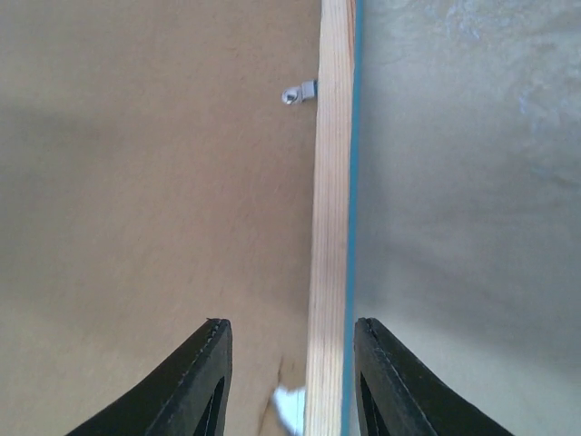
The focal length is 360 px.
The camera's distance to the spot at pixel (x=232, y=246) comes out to 16.8 centimeters.
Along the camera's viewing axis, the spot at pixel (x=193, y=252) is 17.3 centimeters out.
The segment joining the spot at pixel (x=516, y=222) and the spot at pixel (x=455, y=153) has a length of 3.6 centimeters.
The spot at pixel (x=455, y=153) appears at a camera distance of 14.6 centimeters.
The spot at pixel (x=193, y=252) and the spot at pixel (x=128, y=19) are 14.4 centimeters apart.
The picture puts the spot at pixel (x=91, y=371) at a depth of 18.2 centimeters.
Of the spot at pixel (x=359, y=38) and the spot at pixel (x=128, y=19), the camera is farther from the spot at pixel (x=128, y=19).
